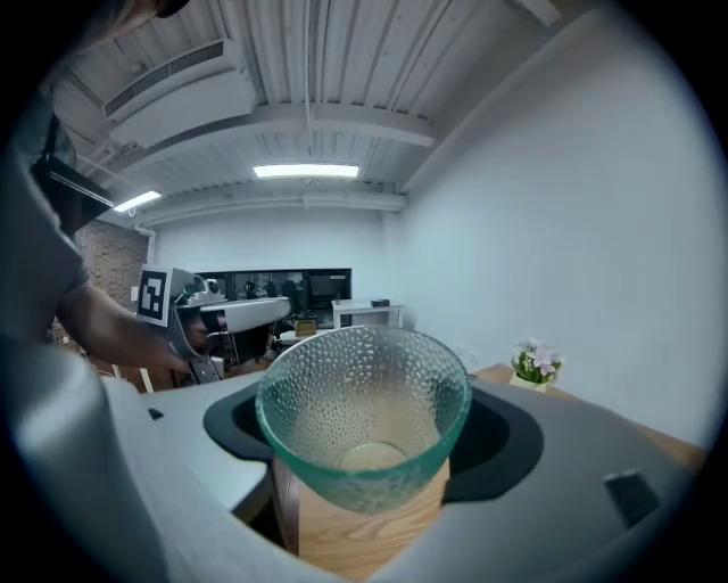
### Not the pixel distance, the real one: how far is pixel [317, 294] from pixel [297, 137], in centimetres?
270.4 centimetres

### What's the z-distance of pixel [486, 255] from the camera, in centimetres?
122.6 centimetres

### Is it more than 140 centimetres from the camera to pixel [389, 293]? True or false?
true

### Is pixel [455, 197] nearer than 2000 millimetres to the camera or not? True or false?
true

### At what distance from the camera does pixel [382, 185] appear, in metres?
2.978 metres

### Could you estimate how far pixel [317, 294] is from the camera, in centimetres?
346.5 centimetres

